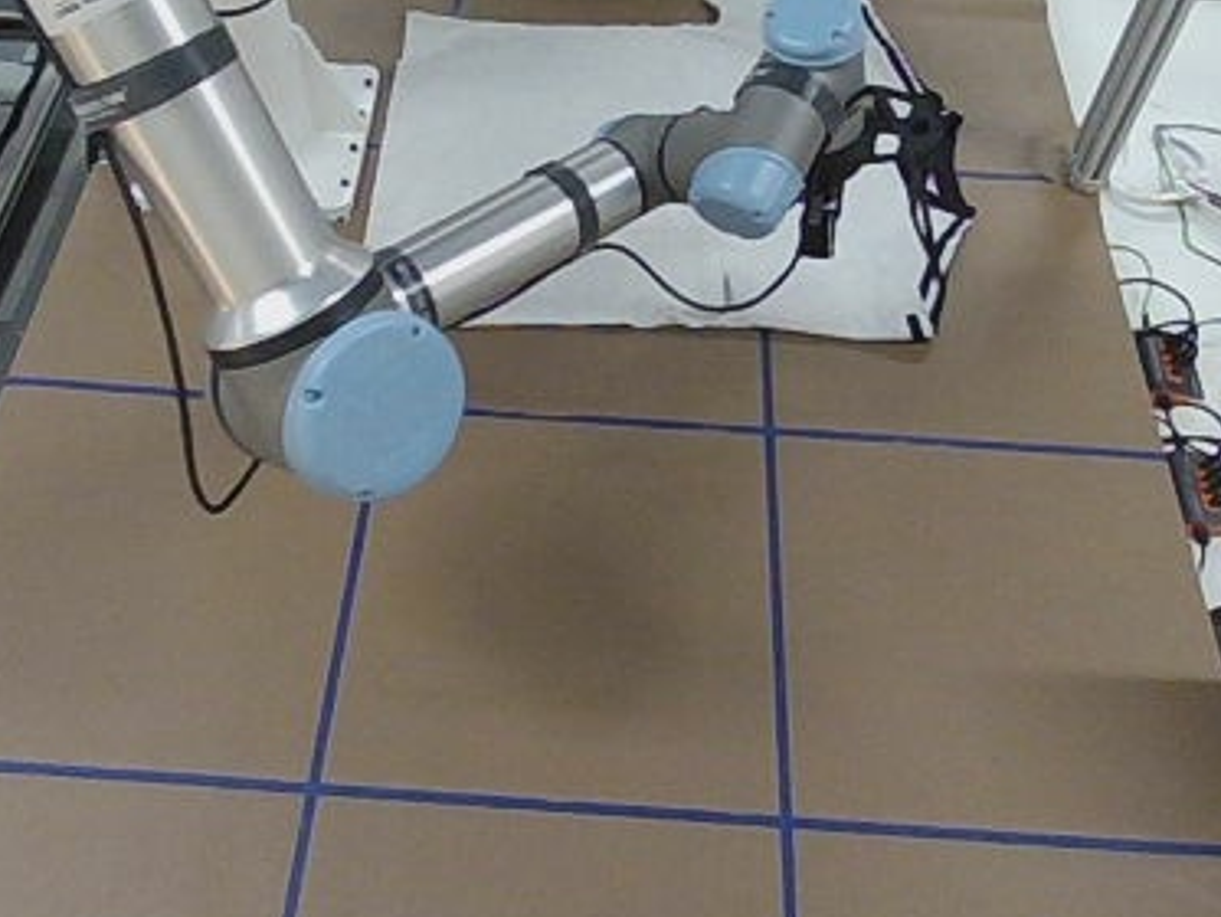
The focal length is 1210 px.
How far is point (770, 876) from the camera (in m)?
0.980
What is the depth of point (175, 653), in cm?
109.3
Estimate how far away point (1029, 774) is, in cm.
103.1
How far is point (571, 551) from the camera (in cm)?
115.3
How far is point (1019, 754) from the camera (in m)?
1.038
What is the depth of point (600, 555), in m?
1.151
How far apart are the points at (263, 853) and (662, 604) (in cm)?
40.9
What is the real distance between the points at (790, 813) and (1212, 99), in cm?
128.1
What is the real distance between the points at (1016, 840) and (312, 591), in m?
0.649
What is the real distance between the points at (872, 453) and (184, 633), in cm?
69.0
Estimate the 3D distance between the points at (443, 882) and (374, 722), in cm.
15.3
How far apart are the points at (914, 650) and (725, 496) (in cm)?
23.0
